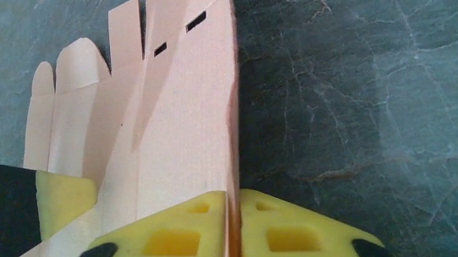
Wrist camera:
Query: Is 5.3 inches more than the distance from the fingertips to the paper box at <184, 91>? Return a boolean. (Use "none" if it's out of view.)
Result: true
